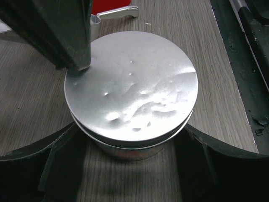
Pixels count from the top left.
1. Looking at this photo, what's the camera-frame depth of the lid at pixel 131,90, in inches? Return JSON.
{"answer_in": 3.7}
